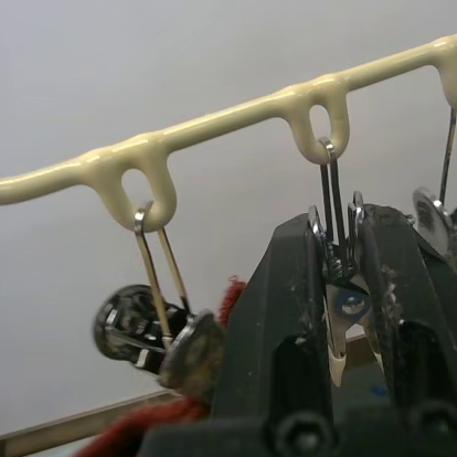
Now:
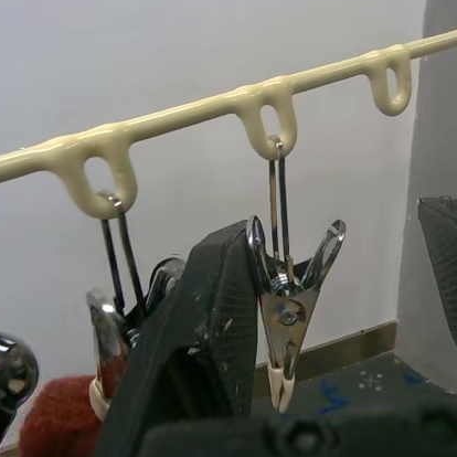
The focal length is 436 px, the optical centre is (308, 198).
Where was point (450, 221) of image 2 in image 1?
on the gripper
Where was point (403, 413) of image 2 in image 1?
on the gripper
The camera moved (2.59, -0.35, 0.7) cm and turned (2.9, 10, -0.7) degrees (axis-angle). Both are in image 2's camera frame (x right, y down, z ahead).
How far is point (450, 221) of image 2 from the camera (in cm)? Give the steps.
Match in image 1: it moves with the camera, so can't triangulate
Depth ≈ 8.6 cm
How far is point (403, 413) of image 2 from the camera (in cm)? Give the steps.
Match in image 1: it moves with the camera, so can't triangulate
Depth ≈ 5.6 cm
